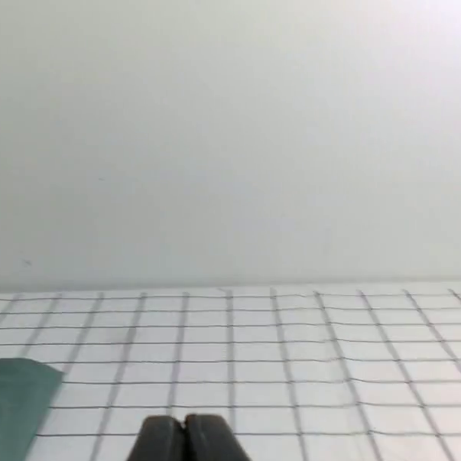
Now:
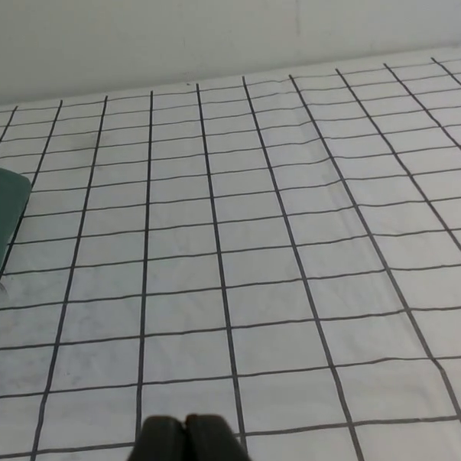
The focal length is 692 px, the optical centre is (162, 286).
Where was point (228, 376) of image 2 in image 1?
out of view
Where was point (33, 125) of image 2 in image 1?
[72, 315]
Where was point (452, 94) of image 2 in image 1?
out of view
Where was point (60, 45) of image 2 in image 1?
[105, 245]
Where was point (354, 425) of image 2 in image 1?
out of view
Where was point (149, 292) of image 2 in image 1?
out of view
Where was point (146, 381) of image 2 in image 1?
out of view
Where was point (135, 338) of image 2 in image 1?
out of view
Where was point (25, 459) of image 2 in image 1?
out of view
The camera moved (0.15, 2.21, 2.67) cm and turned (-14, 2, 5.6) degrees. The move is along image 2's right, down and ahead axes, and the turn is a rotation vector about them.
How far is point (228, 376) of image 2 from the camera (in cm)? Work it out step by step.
Same point in image 1: out of view, so can't triangulate
Depth ≈ 33.3 cm
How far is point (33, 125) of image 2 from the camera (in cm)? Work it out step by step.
Same point in image 1: (72, 315)
Lens distortion: small
Corrected for the turn = (72, 315) rotated by (14, -2, -5.6) degrees = (40, 154)
Parallax in y = 154 − 125 = 29 px
Pixels from centre = 154 − 286 = -132 px
Depth = (focal length × move down − pixels from centre × move ahead) ÷ parallax = (692 × 2.21 − (-132) × 2.67) ÷ 29 = (1529.32 − (-352.44)) ÷ 29 = 1881.76 ÷ 29 = 64.9 cm
